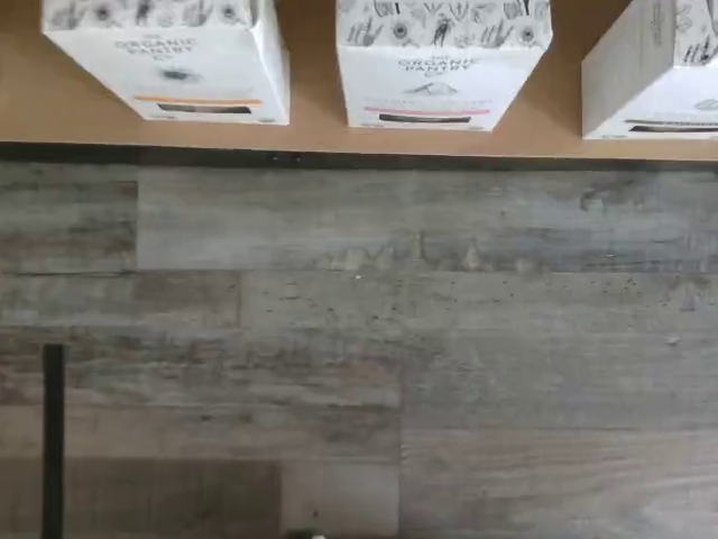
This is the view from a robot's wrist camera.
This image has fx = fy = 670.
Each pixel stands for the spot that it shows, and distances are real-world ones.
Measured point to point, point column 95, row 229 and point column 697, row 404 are 23 in apart.
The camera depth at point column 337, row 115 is 22 in.
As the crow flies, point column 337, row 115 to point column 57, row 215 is 11 in.
